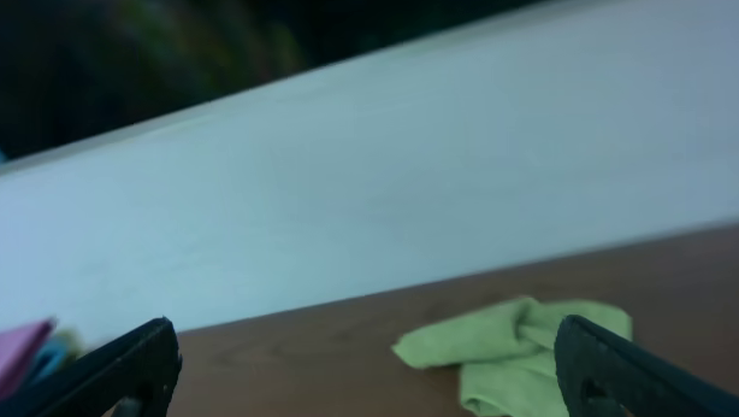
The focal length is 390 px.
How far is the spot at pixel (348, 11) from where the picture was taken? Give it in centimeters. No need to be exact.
57

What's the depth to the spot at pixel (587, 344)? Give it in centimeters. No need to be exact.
8

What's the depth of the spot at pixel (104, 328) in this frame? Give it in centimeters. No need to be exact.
77

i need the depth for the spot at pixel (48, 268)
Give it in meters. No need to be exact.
0.74

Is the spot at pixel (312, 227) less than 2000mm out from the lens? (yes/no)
yes

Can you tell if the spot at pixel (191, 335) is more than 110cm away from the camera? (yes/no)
no

